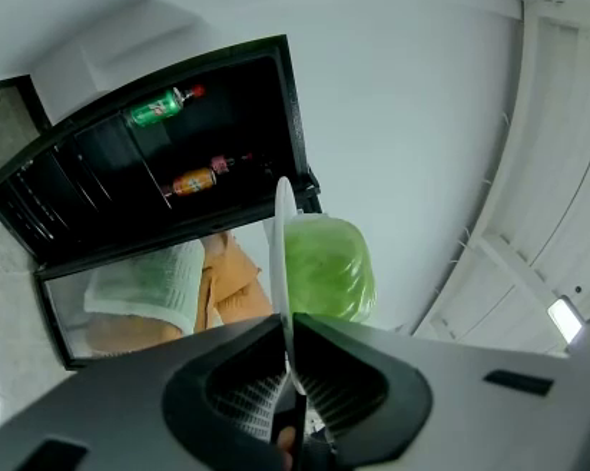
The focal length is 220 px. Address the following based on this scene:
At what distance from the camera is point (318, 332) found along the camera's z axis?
0.084m

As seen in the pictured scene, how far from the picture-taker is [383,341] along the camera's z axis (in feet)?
0.244

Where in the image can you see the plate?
(277, 258)

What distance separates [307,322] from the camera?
0.094 metres

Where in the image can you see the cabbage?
(328, 269)

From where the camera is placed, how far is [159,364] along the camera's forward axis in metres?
0.055
